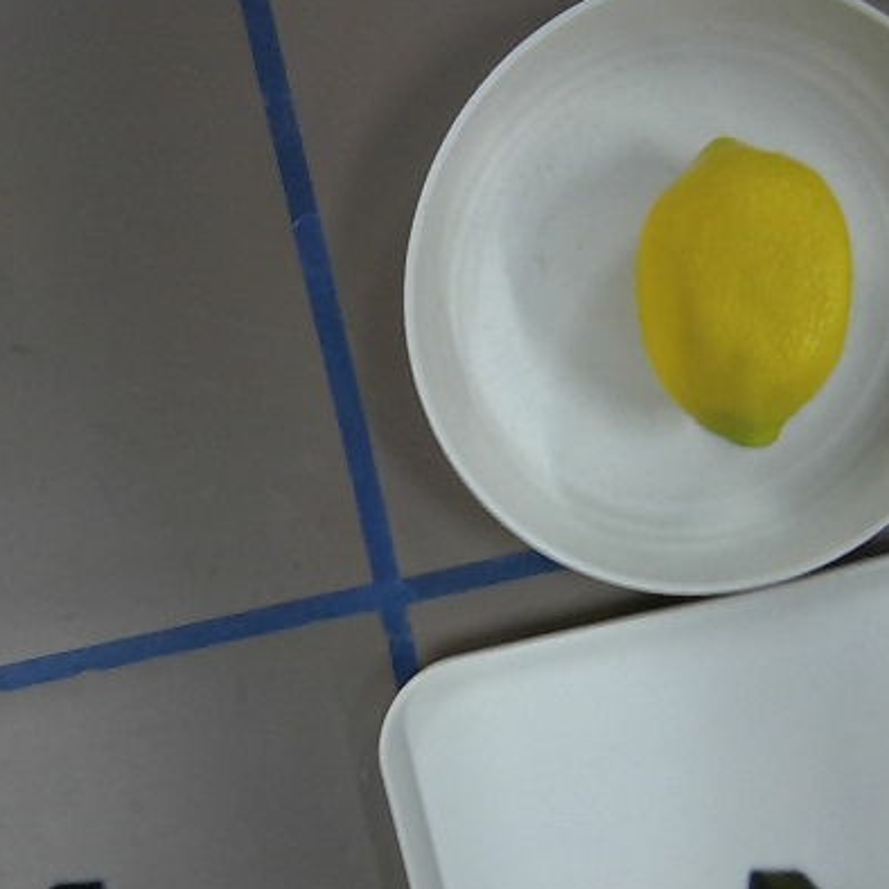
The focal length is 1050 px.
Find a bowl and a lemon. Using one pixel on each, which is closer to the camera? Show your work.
Bowl: pixel (551, 414), depth ~ 36.8 cm
Lemon: pixel (747, 238), depth ~ 30.3 cm
Compare the depths: 30.3 < 36.8
Answer: lemon
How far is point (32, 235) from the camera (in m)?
0.364
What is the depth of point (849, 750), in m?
0.388
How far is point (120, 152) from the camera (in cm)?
35.9
